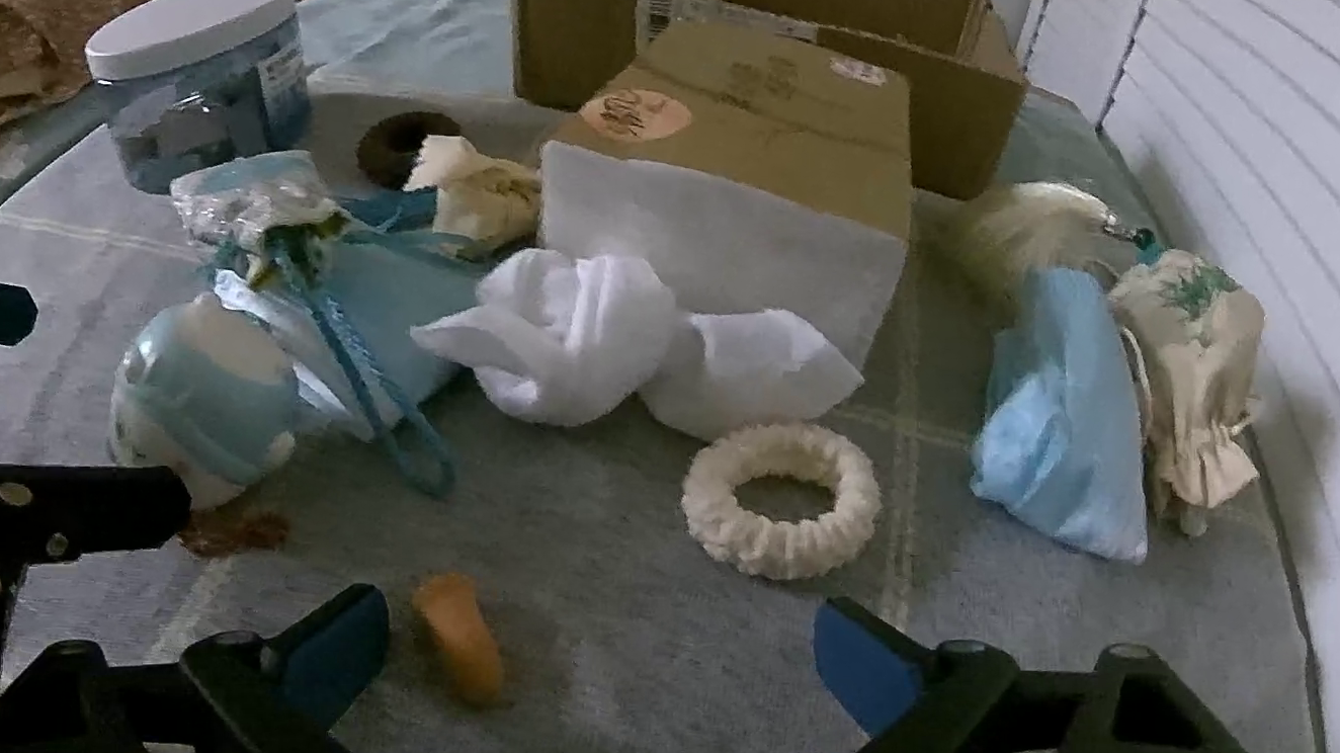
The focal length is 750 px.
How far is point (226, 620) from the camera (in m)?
0.153
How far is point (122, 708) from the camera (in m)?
0.069
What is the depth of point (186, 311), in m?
0.154
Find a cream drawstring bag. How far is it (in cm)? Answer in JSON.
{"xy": [1193, 328], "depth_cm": 17.8}
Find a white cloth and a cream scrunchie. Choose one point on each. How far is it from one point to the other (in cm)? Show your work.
White cloth: pixel (558, 337), depth ~ 17.8 cm
Cream scrunchie: pixel (766, 547), depth ~ 16.3 cm
Offset in the image plane ~ 6.7 cm
Depth offset = 17.8 - 16.3 = 1.5 cm
Total distance = sqrt(offset in the image plane**2 + depth offset**2) = sqrt(6.7**2 + 1.5**2) = 6.9 cm
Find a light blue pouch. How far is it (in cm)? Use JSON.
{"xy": [1059, 441], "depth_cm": 16.2}
